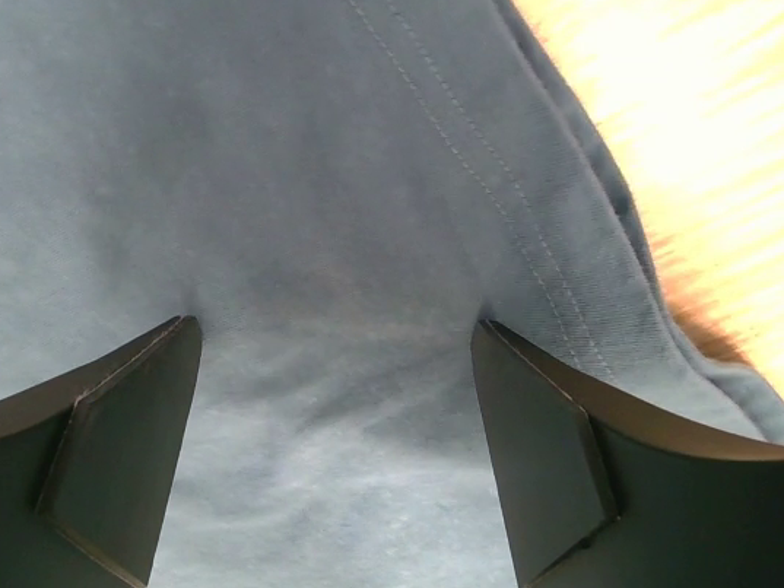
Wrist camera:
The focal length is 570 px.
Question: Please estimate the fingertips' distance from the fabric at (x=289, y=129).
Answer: Around 2.1 in

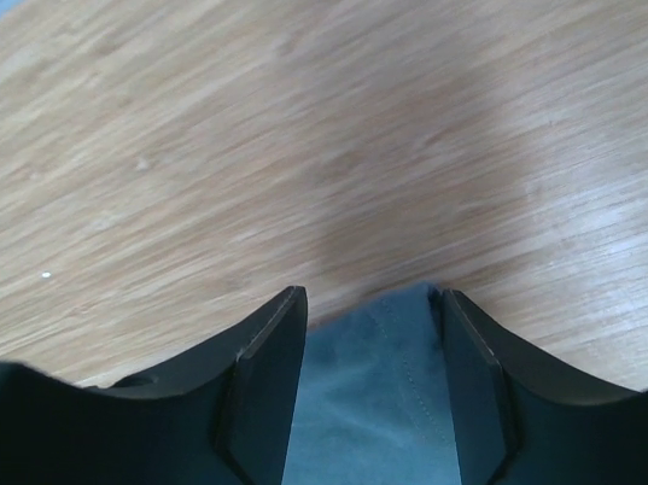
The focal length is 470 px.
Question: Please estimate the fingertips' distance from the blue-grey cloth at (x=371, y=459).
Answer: Around 2.6 in

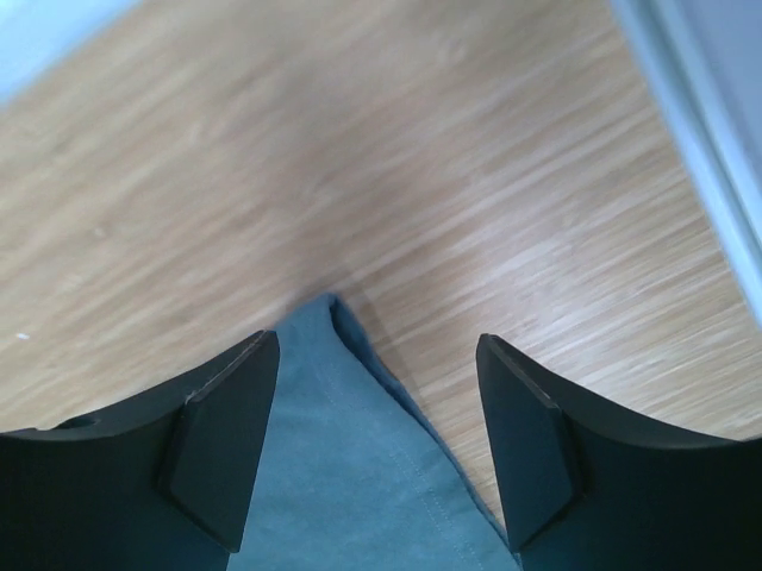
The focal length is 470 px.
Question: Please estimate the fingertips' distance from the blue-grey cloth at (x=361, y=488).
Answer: Around 4.3 in

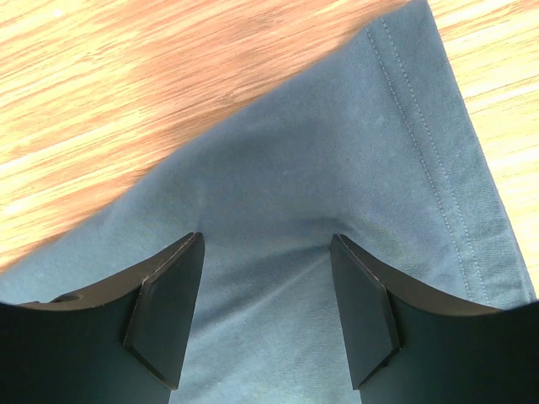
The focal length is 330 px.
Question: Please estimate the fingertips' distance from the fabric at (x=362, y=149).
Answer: Around 2.3 in

